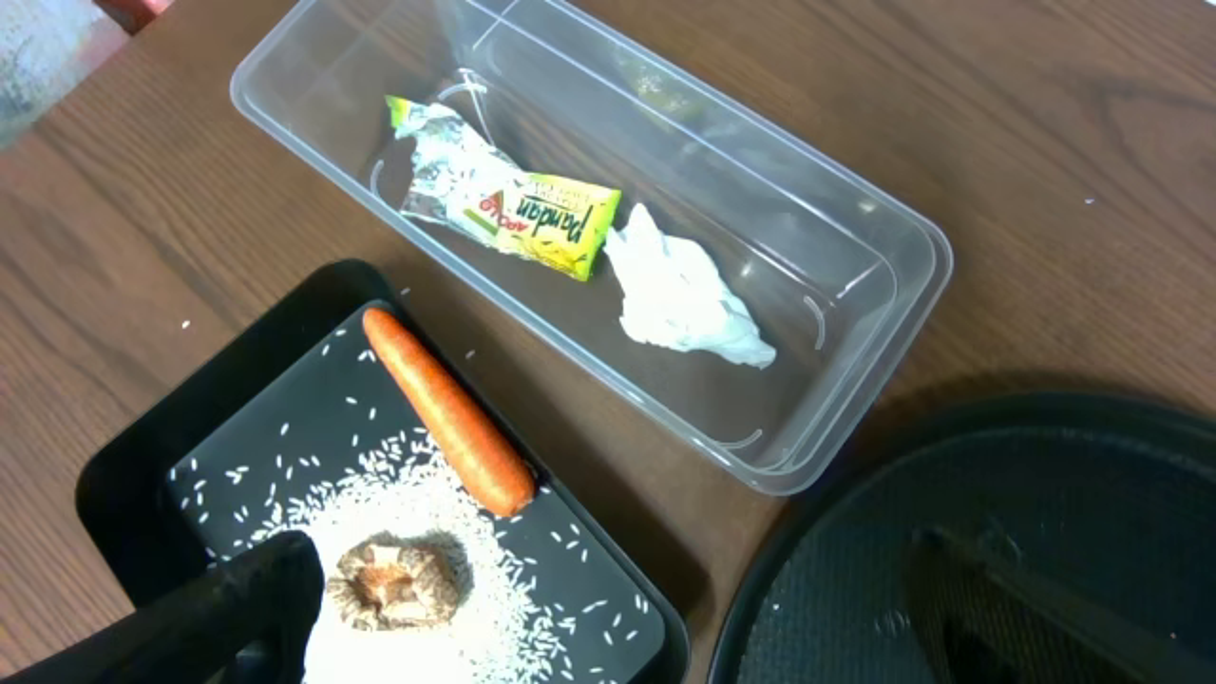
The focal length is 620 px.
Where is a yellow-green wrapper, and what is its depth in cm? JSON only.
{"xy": [504, 190], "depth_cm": 35.3}
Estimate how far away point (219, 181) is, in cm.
39.6
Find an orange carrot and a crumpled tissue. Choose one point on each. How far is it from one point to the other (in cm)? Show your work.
Orange carrot: pixel (449, 411), depth ≈ 32.2 cm
Crumpled tissue: pixel (692, 310), depth ≈ 31.7 cm
Offset across the image ≈ 13.6 cm
Depth offset = 32.2 - 31.7 = 0.5 cm
Straight-line distance = √(offset across the image² + depth offset²) = √(13.6² + 0.5²) = 13.6 cm
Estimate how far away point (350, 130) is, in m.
0.378
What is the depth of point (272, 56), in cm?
30.4
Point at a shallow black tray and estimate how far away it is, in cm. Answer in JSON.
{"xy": [143, 483], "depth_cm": 33.7}
